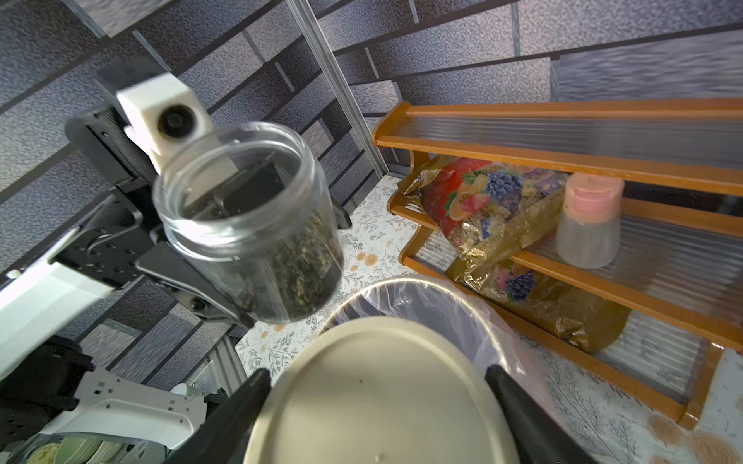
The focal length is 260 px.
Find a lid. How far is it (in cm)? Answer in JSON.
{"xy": [362, 422], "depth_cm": 8.0}
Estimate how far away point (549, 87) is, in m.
0.440
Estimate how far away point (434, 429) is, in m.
0.075
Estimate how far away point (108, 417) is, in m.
0.360
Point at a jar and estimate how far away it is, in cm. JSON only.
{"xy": [589, 229], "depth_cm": 29.0}
